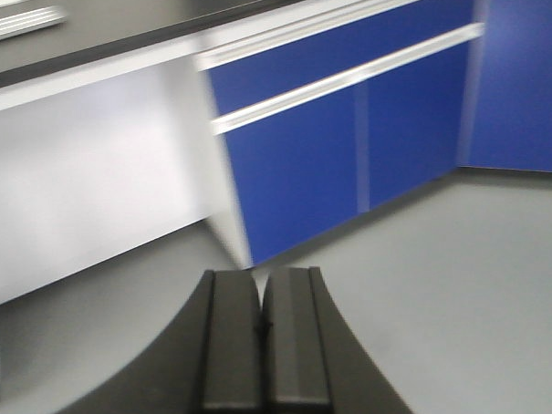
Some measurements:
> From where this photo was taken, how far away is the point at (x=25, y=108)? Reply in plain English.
Estimated at 105 cm.
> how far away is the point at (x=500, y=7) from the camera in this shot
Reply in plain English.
Approximately 114 cm.
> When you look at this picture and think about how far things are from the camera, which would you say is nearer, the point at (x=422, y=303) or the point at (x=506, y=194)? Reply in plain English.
The point at (x=422, y=303) is closest.
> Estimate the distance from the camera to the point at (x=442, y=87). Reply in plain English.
Around 123 cm.
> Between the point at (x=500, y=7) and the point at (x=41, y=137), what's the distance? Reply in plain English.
The distance is about 120 cm.
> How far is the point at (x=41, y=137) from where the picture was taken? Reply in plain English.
Somewhere near 110 cm.
